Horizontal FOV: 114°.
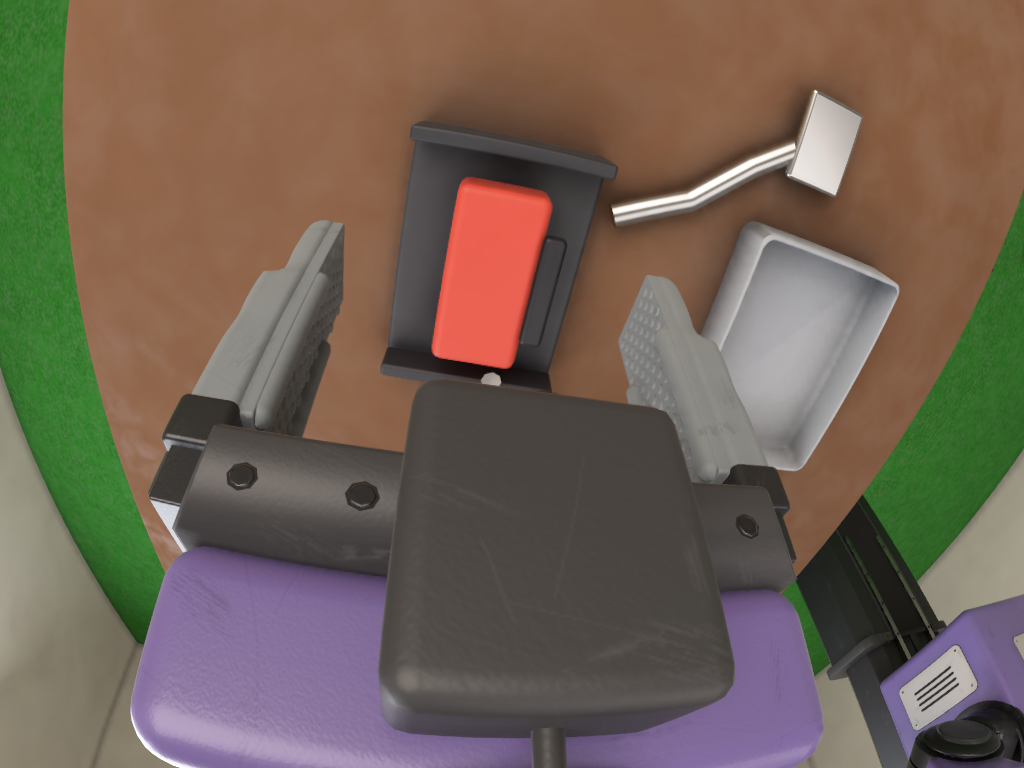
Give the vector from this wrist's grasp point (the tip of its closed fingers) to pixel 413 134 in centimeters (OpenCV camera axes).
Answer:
(-3.9, -8.4, 6.1)

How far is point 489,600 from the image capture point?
3.9 centimetres

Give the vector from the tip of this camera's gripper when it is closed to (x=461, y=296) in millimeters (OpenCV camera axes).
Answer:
(-19, -13, 96)

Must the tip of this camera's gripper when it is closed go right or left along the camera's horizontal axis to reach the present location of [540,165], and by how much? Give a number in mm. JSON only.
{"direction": "right", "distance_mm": 21}

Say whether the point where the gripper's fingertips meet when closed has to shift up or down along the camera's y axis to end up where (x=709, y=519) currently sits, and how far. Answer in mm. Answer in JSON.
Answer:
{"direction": "down", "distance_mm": 53}

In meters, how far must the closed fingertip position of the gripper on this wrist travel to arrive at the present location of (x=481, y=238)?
0.09

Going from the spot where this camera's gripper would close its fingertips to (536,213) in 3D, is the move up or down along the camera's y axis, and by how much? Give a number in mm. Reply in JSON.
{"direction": "up", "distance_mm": 48}

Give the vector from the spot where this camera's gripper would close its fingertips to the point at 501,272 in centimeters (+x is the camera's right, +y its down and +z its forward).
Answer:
(0.1, -2.3, 9.0)

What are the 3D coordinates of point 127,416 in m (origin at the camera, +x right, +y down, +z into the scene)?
(-0.312, 0.026, 0.337)

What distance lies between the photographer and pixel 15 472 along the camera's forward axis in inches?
50.57

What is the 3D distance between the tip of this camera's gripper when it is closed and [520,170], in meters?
0.12

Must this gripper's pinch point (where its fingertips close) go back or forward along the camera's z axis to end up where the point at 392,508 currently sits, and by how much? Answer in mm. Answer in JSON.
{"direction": "back", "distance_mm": 88}

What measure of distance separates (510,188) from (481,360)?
0.09 m

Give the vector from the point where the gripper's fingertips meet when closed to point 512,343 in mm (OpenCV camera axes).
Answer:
(6, 10, 112)

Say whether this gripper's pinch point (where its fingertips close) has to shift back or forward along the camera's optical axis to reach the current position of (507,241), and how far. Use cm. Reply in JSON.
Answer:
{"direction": "forward", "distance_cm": 8.1}

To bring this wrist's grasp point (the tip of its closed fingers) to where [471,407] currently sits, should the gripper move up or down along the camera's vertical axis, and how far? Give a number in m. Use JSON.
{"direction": "down", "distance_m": 0.033}

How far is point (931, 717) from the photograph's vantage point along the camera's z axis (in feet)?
1.18

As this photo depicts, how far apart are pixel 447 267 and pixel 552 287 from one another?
52 millimetres

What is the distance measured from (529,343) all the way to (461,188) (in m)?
0.09

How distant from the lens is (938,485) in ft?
5.34
